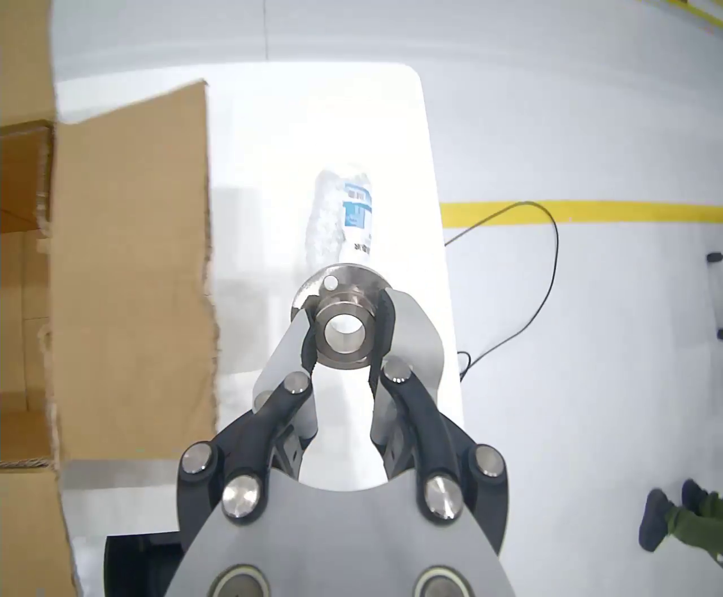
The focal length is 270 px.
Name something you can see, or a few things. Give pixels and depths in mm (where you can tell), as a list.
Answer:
- wrapped bottle (342, 217): 305 mm
- metal flanged bushing (344, 330): 130 mm
- black cable (555, 268)

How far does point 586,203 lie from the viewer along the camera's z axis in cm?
117.7

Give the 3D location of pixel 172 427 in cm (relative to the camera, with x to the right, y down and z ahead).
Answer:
(-11.5, 8.1, 16.6)

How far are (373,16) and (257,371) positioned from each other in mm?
1597

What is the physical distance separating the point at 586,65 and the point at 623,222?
874 millimetres

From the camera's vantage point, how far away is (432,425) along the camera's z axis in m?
0.07

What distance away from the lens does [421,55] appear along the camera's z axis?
3.780ft

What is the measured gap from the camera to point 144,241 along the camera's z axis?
0.18 meters

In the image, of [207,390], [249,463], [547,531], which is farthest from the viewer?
[547,531]

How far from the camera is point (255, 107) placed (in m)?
0.36

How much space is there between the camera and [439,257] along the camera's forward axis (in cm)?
37.2

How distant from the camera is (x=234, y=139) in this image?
1.155 ft

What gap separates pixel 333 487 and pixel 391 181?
1.314ft

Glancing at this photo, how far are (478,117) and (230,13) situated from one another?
1168 millimetres

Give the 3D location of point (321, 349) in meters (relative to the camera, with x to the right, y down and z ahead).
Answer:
(-0.017, 0.025, 0.129)

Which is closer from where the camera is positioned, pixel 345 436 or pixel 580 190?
pixel 345 436

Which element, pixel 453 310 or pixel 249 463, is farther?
pixel 453 310

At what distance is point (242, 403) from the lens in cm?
32.6
